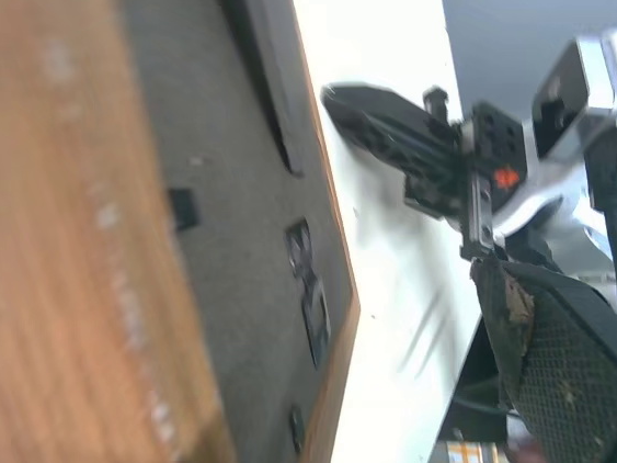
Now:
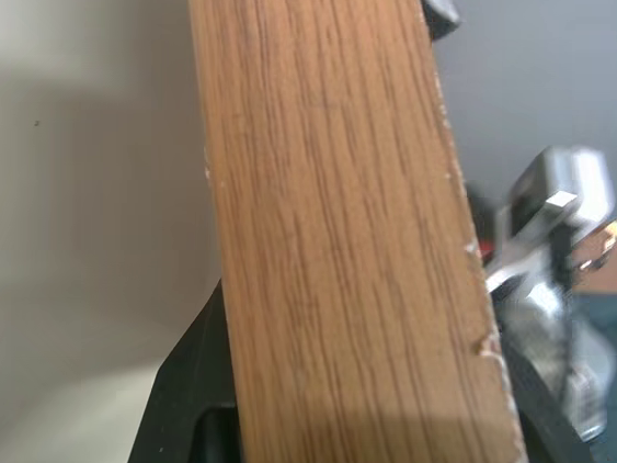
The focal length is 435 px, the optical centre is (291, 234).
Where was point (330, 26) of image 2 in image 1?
out of view
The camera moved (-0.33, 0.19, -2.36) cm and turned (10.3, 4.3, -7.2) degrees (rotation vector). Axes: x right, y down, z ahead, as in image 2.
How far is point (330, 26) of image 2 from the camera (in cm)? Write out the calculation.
Same point in image 1: out of view, so can't triangulate
Depth by eye: about 6.0 cm
